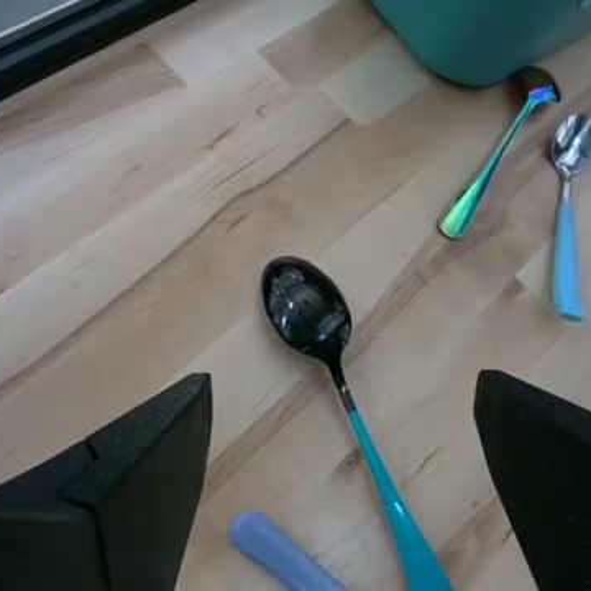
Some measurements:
Imagine showing someone this image flipped left-to-right; which object would they see farther right, the teal handle seen at (421,557) or the blue handle seen at (567,297)?
A. the blue handle
B. the teal handle

B. the teal handle

After rotating the image 180 degrees, does the teal handle seen at (421,557) appear to the left of the blue handle seen at (567,297)?
A. yes
B. no

B. no

